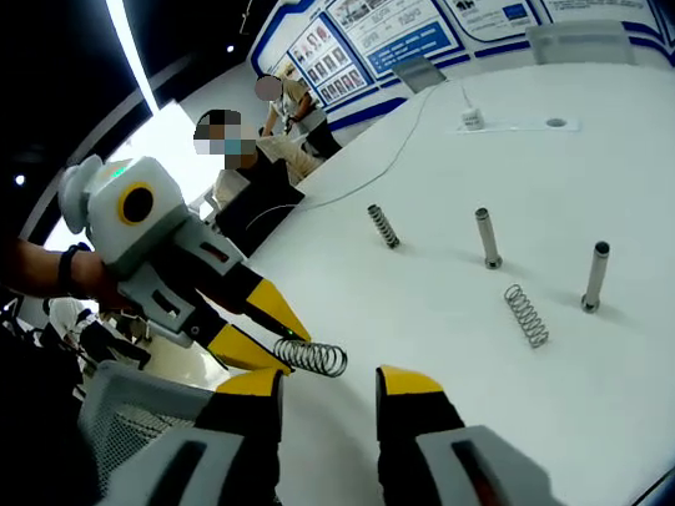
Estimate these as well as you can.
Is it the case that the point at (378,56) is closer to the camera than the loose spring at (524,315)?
no

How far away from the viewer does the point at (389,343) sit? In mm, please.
216

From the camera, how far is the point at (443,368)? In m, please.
0.170

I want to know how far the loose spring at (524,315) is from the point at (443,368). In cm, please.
7.3

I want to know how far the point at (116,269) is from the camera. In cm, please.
12.7

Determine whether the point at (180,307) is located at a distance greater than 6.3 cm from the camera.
yes

